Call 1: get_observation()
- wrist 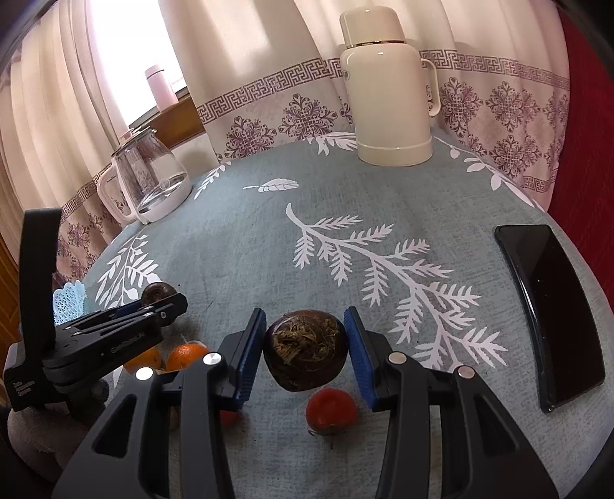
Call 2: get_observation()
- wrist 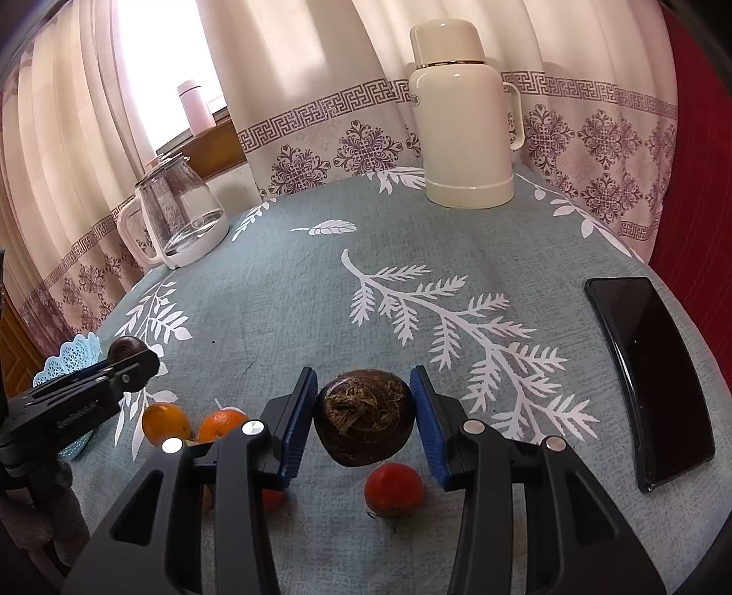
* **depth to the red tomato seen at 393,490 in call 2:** 102 mm
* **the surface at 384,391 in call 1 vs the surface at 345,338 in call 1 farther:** the surface at 345,338 in call 1
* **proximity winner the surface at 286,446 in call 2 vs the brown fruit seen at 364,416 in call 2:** the surface at 286,446 in call 2
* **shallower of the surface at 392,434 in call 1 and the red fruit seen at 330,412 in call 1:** the surface at 392,434 in call 1
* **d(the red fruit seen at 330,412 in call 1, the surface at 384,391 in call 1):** 53 mm
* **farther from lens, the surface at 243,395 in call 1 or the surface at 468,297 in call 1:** the surface at 468,297 in call 1
